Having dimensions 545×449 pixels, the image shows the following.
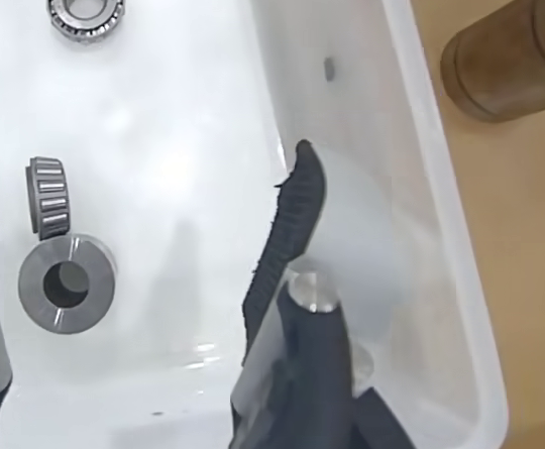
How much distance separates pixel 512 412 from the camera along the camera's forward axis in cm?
26.9

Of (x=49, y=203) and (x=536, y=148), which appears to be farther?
(x=536, y=148)

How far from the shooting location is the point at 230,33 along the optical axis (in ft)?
0.78

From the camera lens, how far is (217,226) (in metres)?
0.24

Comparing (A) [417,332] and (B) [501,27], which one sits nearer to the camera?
(A) [417,332]

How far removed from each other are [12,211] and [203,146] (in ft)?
0.32

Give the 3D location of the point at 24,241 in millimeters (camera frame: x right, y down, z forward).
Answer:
(-116, 10, 212)

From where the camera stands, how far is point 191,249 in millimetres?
234

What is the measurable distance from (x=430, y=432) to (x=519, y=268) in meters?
0.13

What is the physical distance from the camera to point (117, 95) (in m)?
0.22

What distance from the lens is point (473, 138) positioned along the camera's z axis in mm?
267

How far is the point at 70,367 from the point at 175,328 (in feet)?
0.17

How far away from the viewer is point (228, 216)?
239 mm

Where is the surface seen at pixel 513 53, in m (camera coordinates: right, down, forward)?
(0.097, -0.070, 0.221)

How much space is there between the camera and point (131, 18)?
225 mm

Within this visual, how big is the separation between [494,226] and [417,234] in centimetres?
11.6

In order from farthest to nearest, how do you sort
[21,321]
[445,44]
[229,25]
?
[445,44] → [229,25] → [21,321]

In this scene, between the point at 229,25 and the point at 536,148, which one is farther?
the point at 536,148

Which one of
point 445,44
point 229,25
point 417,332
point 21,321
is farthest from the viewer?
point 445,44

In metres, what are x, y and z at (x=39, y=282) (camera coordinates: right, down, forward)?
(-0.087, 0.023, 0.172)

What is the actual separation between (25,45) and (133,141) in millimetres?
74

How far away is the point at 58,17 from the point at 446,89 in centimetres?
19.4

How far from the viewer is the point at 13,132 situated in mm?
210
